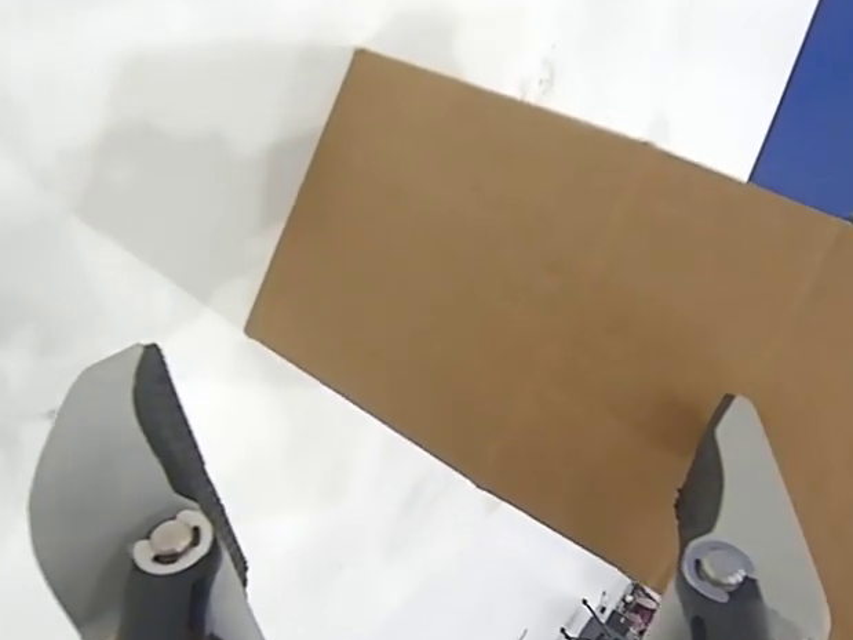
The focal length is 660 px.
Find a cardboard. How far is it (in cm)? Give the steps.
Location: (545, 298)
Opposite edges: (575, 540), (770, 193)
Span in the image = sqrt((770 - 575)^2 + (540 - 193)^2) = 398 px
Actual span: about 7.9 cm
Depth = focal length * actual span / span in the image = 660 * 7.9 / 398 = 13.1 cm
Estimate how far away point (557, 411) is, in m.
0.141
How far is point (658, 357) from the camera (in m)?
0.132
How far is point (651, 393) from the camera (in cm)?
13.3
